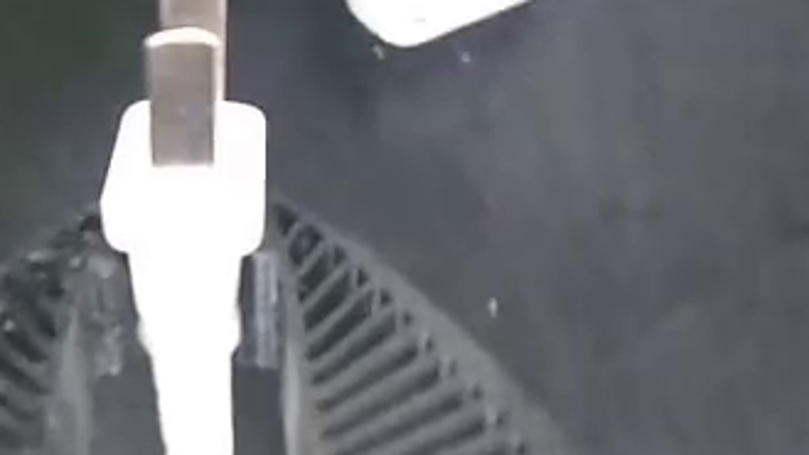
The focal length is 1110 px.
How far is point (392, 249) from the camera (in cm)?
14.9
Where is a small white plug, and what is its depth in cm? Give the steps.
Location: (183, 205)
Edges: (104, 232), (261, 232)
Size in pixels = 261 - 104 = 157 px
True size: about 1.6 cm
Depth = focal length * true size / size in pixels = 1110 * 1.6 / 157 = 11.3 cm
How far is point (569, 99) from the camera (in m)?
0.146
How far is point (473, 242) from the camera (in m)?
0.150
